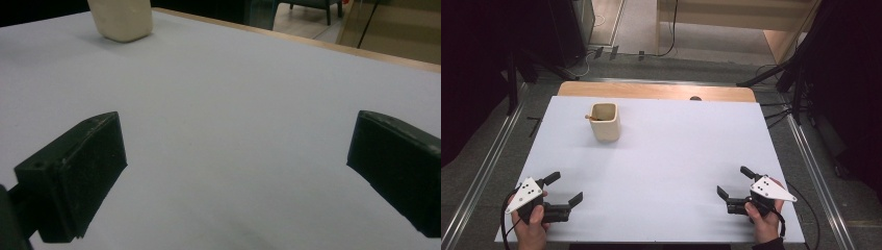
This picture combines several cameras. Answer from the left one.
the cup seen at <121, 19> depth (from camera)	36.5 cm
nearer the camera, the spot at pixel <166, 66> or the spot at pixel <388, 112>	the spot at pixel <388, 112>
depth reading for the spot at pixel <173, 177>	17.2 cm
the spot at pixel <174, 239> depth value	13.6 cm
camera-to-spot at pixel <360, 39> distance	134.0 cm
